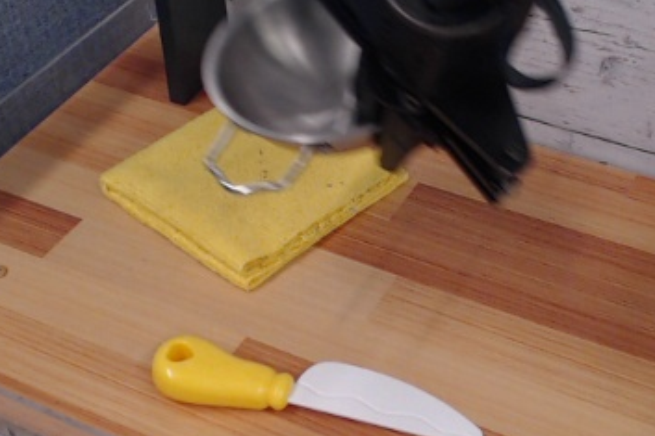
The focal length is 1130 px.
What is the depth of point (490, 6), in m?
0.329
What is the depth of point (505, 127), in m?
0.368
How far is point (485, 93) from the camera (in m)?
0.371
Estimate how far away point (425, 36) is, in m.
0.342
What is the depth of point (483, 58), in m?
0.375
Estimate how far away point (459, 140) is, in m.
0.384
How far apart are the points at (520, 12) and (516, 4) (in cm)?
0.9
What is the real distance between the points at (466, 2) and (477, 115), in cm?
5.1
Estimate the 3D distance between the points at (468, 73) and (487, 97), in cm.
1.0
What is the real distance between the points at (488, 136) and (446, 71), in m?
0.025
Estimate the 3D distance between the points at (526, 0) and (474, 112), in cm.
3.9
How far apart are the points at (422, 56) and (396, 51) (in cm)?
1.6
